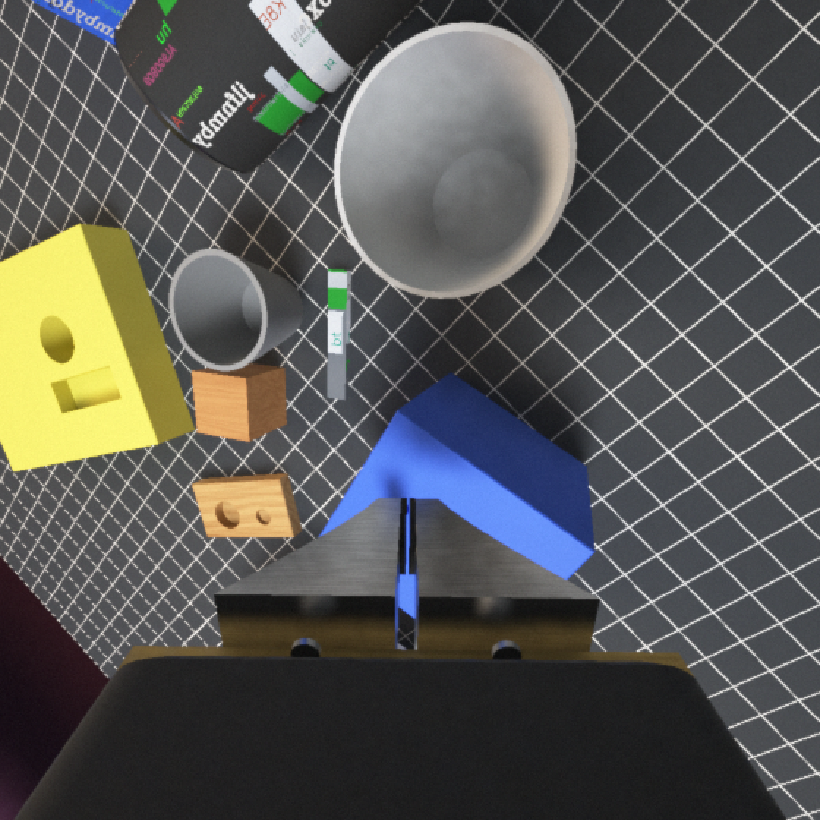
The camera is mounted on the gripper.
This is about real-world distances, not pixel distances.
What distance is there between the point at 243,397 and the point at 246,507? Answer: ~84mm.
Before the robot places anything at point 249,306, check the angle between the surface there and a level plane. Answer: ~2°.
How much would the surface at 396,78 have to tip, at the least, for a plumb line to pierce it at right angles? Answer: ~80°.
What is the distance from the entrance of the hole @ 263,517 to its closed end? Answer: ~3mm.
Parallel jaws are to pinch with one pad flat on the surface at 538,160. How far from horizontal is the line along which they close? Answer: ~15°.
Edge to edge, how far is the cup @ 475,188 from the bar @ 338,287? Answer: ~43mm.
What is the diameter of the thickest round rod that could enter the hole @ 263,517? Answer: ~11mm.
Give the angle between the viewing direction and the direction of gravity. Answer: ~24°.
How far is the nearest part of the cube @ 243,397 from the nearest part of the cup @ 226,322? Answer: ~7mm.
